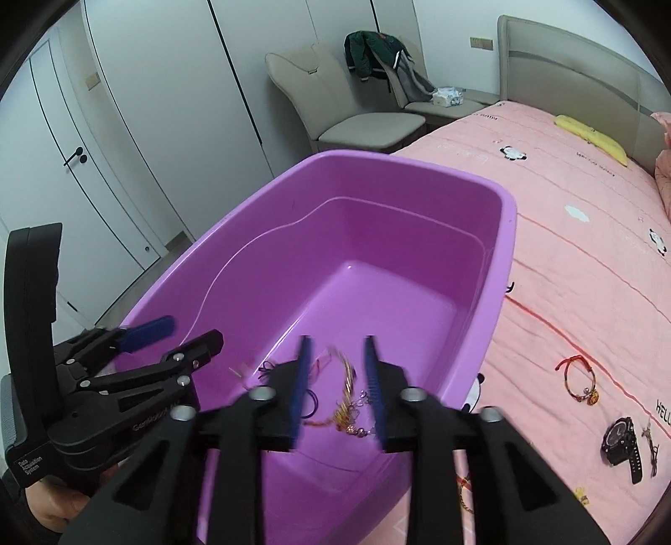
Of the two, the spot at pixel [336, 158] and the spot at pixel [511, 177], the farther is the spot at pixel [511, 177].
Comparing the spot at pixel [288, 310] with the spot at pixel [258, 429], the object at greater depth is the spot at pixel [288, 310].
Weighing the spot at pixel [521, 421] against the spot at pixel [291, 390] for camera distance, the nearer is the spot at pixel [291, 390].
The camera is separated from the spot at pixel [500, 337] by 292 mm.
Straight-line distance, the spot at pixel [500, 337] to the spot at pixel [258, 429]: 333 mm.
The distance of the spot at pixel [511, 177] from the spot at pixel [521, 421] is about 580 mm.
